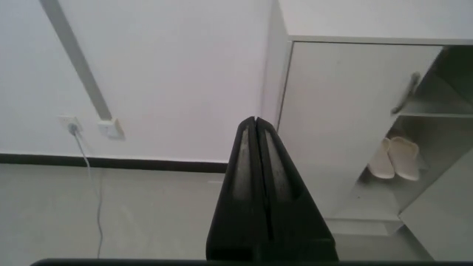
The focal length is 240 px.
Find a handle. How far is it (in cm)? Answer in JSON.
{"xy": [416, 74], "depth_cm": 37.3}
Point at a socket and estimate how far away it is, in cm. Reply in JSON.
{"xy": [66, 119], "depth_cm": 81.7}
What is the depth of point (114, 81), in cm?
69.9
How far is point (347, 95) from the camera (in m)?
0.399
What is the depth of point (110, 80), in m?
0.698
